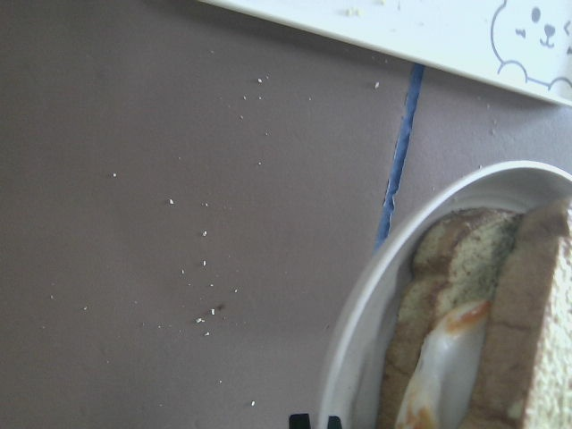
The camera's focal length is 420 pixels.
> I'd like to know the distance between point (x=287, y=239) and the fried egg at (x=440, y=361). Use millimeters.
about 138 millimeters
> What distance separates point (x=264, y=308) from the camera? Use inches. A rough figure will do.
about 11 inches
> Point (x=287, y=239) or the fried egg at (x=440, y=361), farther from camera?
point (x=287, y=239)
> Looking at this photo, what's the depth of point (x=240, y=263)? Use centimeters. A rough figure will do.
about 27 centimeters
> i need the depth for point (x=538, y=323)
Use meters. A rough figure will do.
about 0.14 meters
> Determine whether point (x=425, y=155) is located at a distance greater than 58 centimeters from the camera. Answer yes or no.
no
